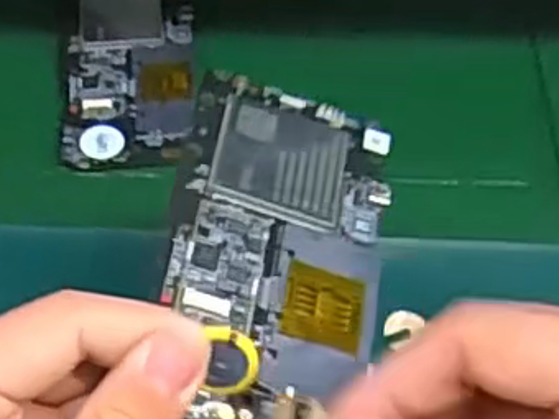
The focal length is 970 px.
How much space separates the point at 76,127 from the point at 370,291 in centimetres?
20.1

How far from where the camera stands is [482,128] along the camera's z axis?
18.25 inches

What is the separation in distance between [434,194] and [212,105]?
149mm

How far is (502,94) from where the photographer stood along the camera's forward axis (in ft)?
1.581

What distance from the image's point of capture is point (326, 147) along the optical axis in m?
0.322

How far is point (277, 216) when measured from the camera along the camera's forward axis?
301 millimetres

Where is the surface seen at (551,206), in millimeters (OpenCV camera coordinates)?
(114, -1, 435)

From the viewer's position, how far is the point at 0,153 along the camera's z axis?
47.5 centimetres

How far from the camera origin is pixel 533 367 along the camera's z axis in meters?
0.225

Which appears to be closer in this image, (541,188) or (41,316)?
(41,316)

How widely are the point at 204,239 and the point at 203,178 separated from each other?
2.1cm

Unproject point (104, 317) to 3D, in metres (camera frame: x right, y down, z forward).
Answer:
(-0.044, 0.028, 0.243)

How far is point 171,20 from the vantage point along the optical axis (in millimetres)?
490

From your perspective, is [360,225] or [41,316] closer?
[41,316]

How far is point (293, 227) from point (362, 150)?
45 mm

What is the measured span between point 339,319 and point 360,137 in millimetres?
73

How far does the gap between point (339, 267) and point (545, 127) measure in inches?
8.06

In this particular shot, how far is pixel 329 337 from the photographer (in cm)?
28.2

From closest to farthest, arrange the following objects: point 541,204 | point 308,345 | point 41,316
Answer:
point 41,316
point 308,345
point 541,204

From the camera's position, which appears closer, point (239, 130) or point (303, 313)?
point (303, 313)

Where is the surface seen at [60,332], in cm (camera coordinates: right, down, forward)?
(-5.4, 3.1, 23.6)

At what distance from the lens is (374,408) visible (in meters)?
0.243

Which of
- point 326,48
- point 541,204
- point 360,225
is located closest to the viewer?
point 360,225
